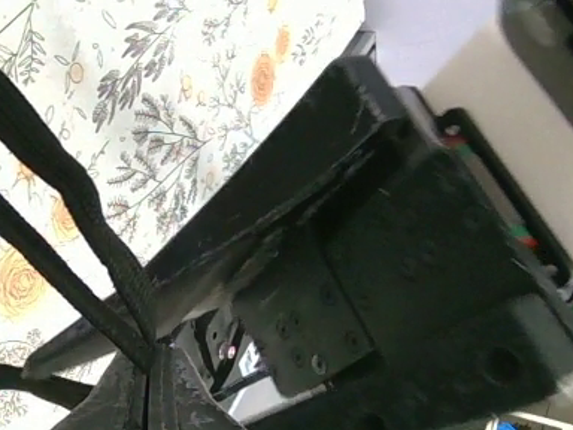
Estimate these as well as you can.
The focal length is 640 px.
Operator: How much is the distance from the spot at pixel column 49, row 232 to the spot at pixel column 557, row 163 (centimetres)? A rough figure will do. Tell me briefly.
Robot: Roughly 22 cm in a straight line.
Operator: How much is the distance from the spot at pixel column 511, row 317 to the spot at pixel column 406, row 15 (centimetres)? A rough figure will do. Tell me briefly.
Robot: Roughly 60 cm in a straight line.
Operator: How much is the distance from the spot at pixel column 18, row 17 to the spot at pixel column 411, row 150 (centimetres)? A rough figure will do. Tell me briefly.
Robot: Roughly 18 cm in a straight line.
Operator: Work out how far the spot at pixel column 511, row 317 is from the camera's viewpoint. I need it in centimetres. A rough figure will do. Tell me briefly.
Robot: Depth: 14 cm.
Operator: What distance separates the spot at pixel column 49, row 232 from the camera (centimetres)? A rough figure will do. Answer in a sentence.
Robot: The depth is 29 cm.
Operator: Camera-to-spot at pixel column 18, row 17 range (centimetres)? A rough figure will do. Tell me briefly.
Robot: Maybe 25 cm.
Operator: which is nearer, the spot at pixel column 557, row 163 or the spot at pixel column 406, row 15
Answer in a sentence.
Robot: The spot at pixel column 557, row 163 is nearer the lens.
